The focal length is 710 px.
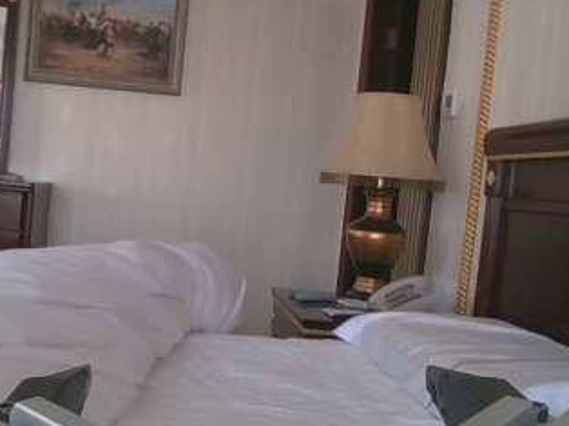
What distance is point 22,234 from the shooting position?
2.992 metres

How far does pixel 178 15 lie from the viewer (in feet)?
11.347

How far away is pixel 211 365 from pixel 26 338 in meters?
0.609

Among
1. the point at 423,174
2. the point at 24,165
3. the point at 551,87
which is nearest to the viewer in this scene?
the point at 551,87

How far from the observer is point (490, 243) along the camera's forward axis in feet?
6.372

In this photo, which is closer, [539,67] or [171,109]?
[539,67]

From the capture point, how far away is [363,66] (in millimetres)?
3487

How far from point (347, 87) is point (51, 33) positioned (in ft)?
4.845

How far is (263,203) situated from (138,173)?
0.640 m

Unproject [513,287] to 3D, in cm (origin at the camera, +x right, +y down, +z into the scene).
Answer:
(57.3, 18.8, 184.1)

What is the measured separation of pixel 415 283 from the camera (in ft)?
7.131

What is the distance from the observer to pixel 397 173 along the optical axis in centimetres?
227.1

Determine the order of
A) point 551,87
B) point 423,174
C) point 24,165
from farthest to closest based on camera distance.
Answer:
point 24,165, point 423,174, point 551,87

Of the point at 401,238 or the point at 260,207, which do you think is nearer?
the point at 401,238

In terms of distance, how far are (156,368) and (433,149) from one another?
150.2cm

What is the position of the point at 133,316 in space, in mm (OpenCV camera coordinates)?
(-259, 177, 1196)

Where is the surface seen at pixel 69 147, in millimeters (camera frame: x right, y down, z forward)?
(-1054, -320, 3417)

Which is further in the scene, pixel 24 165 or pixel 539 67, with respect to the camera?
pixel 24 165

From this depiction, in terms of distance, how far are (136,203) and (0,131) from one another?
29.08 inches

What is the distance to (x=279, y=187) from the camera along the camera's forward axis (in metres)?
3.585

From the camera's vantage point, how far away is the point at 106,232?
3.467m

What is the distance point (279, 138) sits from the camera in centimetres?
357.4

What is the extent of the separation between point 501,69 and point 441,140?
43.1 centimetres
